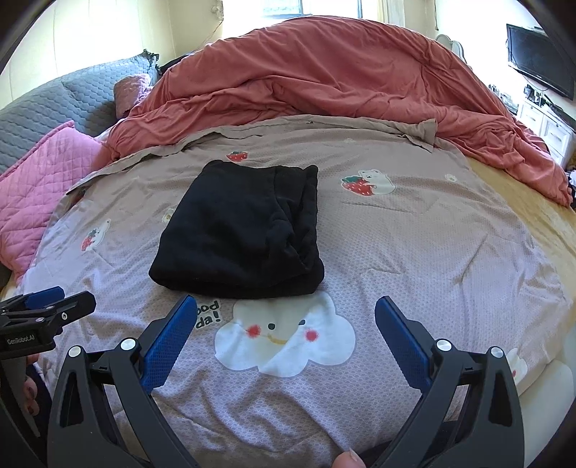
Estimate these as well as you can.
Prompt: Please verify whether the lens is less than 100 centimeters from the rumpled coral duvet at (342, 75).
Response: Yes.

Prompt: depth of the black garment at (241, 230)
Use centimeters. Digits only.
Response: 24.9

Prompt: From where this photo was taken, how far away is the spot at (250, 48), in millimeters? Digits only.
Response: 499

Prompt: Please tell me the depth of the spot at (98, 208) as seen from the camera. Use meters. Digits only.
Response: 0.428

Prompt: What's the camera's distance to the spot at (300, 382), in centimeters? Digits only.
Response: 16.4

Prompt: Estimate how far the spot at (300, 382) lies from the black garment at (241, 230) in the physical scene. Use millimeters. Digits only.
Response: 172

